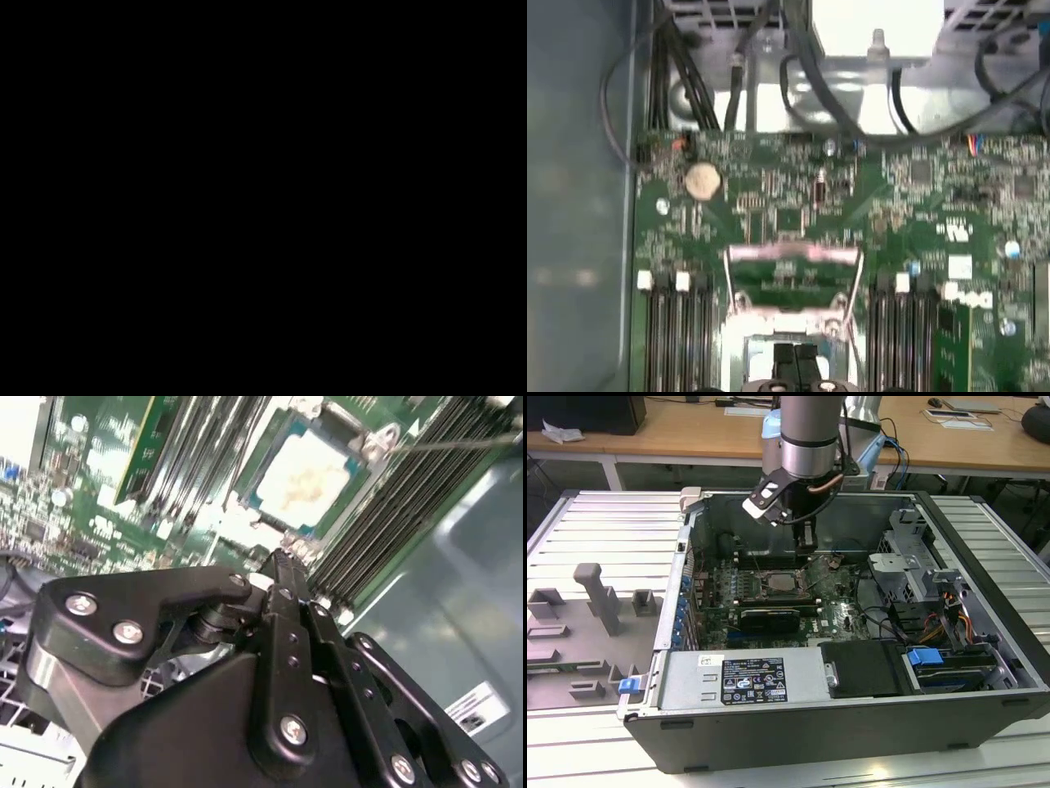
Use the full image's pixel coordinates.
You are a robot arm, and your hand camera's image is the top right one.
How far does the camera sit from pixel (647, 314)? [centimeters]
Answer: about 21.3 centimetres
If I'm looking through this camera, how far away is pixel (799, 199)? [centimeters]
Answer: about 22.3 centimetres
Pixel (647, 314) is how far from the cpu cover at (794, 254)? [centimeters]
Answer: about 8.8 centimetres
